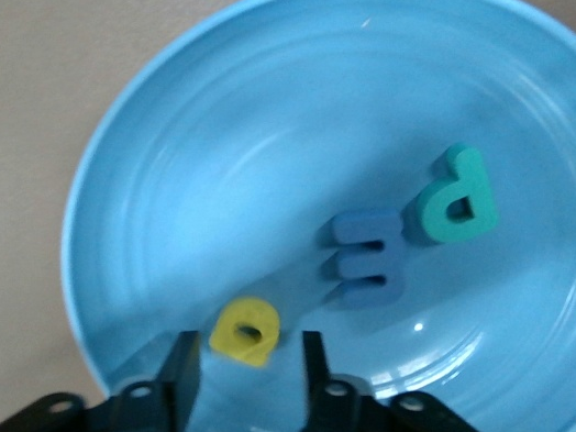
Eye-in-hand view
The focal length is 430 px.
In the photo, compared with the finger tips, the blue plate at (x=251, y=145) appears higher.
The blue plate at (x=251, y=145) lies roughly 3.2 in from the fingertips.
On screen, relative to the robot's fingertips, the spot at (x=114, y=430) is lower.
